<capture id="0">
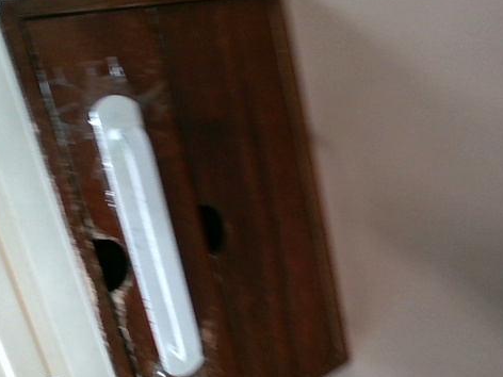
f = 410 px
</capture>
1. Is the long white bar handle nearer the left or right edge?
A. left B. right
A
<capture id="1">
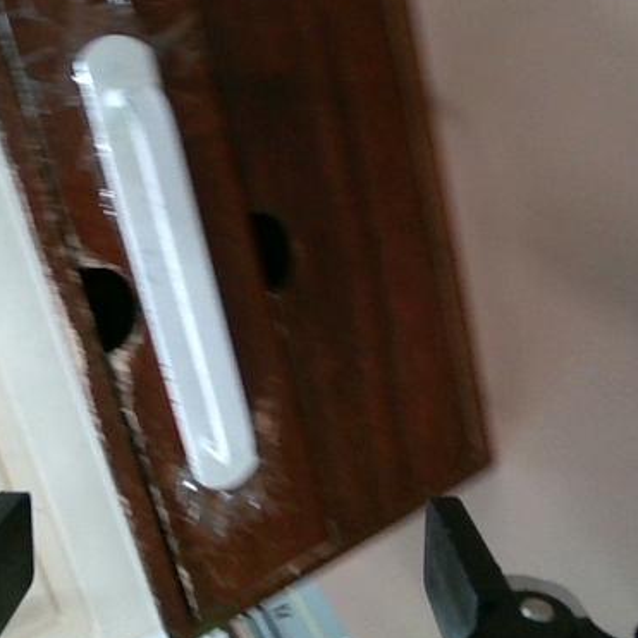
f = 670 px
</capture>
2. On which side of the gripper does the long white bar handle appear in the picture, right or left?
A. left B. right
A
